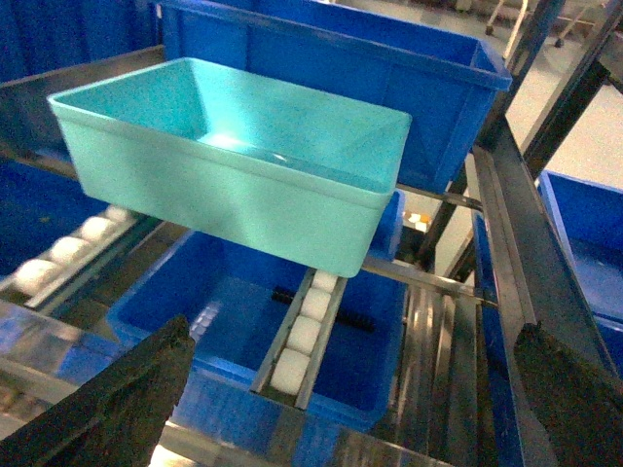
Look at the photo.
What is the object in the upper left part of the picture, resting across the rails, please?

An empty teal plastic bin

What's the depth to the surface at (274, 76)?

about 21.6 in

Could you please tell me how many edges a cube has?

A cube has twelve edges.

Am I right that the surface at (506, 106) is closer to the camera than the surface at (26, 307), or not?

no

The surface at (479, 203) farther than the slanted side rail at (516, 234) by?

about 4.7 in

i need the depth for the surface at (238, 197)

about 14.4 in

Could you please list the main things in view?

Plastic bins, metal rails, white rollers, dark gripper fingers

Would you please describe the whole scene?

A light teal, open-topped bin sits across a metal frame fitted with rows of white rollers. Blue plastic bins can be seen behind it and below the frame. Dark, blurry gripper fingers reach in from the lower left and lower right edges.

